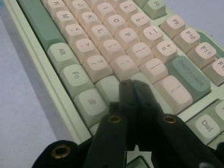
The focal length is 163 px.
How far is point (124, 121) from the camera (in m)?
0.071
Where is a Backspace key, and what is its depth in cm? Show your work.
Position in the image: (187, 76)
Opposite edges: (174, 59), (204, 95)
Size in pixels = √((204 − 174)² + (95 − 59)²) = 47 px
Physical size ≈ 3.6 cm
Depth = focal length × physical size / size in pixels = 163 × 3.6 / 47 = 12.5 cm
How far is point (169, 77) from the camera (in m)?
0.121
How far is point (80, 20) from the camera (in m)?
0.143
